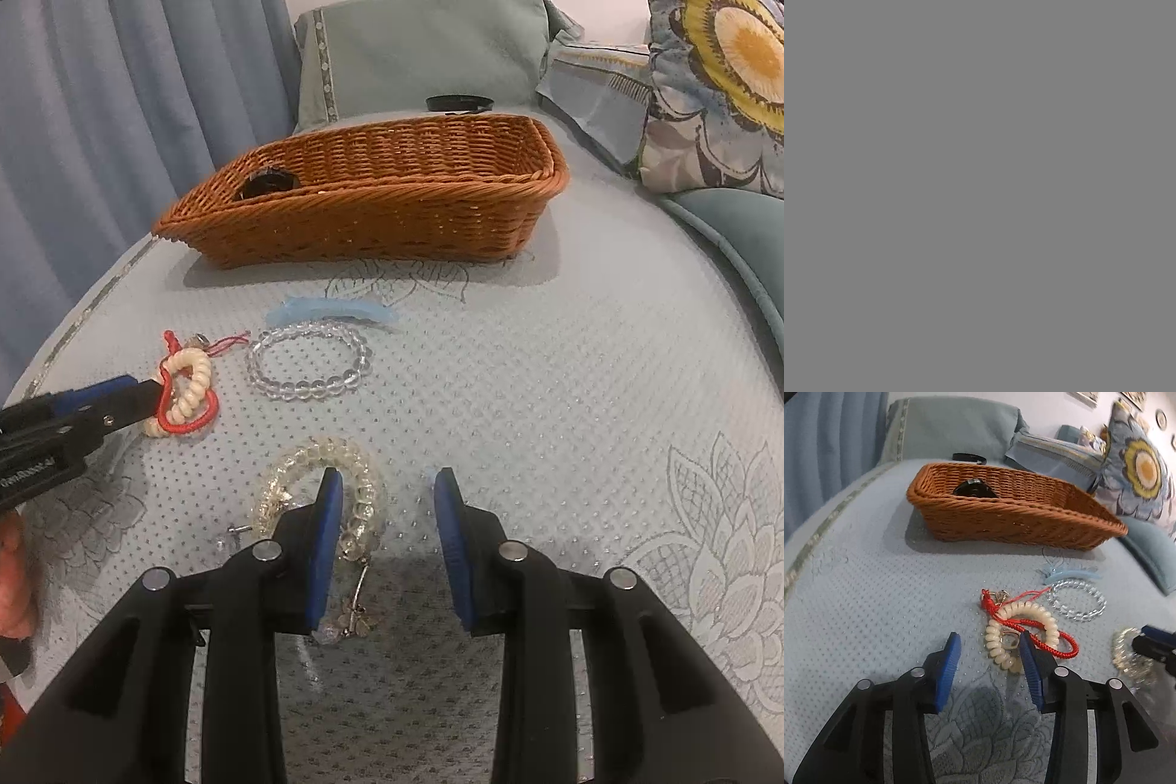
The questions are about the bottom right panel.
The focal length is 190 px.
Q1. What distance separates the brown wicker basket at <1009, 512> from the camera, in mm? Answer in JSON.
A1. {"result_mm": 155}

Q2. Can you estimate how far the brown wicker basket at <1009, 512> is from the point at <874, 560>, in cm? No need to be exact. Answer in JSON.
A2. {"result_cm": 14}

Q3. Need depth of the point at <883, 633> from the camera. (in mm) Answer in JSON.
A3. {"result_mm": 120}

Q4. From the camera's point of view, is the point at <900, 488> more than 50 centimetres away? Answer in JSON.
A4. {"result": false}

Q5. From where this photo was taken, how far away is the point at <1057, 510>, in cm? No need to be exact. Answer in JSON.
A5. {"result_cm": 17}

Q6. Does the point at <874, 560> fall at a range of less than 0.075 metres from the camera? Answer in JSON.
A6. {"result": false}

